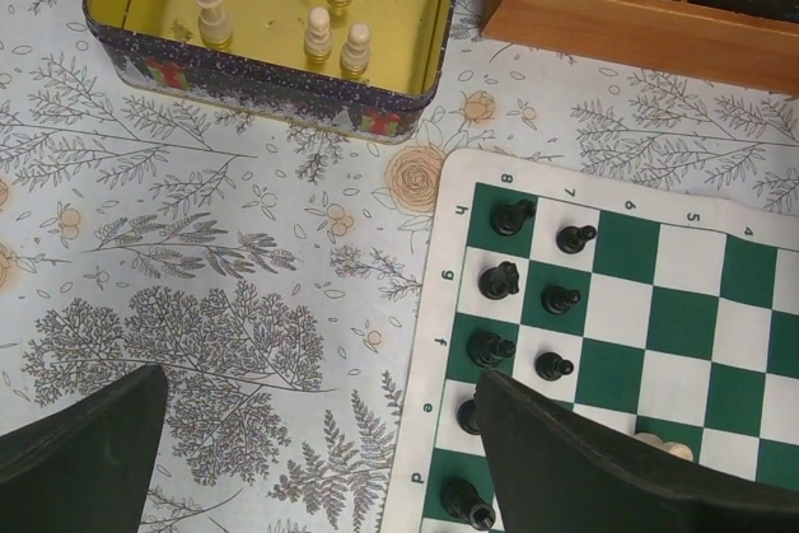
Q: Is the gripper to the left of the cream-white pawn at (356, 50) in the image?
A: Yes
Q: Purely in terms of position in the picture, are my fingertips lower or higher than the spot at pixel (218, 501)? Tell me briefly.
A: In the picture, the fingertips appear higher than the spot at pixel (218, 501).
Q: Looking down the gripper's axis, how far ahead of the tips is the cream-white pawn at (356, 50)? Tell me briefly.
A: 209 mm in the pointing direction.
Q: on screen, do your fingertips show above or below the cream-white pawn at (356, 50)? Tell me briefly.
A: In the photo, the fingertips are below the cream-white pawn at (356, 50).
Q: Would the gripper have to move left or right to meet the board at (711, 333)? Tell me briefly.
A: From what I can see, right.
